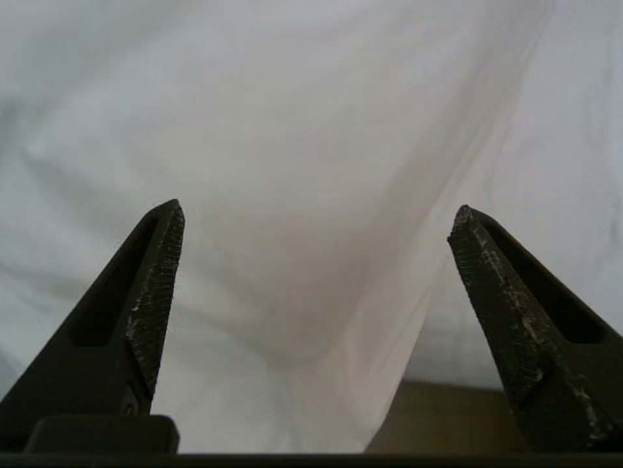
Could you work out the distance between the point at <212, 309> and the point at <93, 367> (mm)? Just the number.
168
Is the point at <93, 367> set back farther from the camera than the point at <263, 199>?
No
Roughly how far is the point at <604, 422> from the point at <598, 401> in the actual scene (mm)? Just the number.
3
More than 40 mm between the camera and the point at <604, 422>?
Yes
Need depth of the point at <598, 401> from the camera. (Unit: mm) Just the number.
69
Find the distance between the point at <83, 327> and the camera. (Unit: mm) Just the number.
79
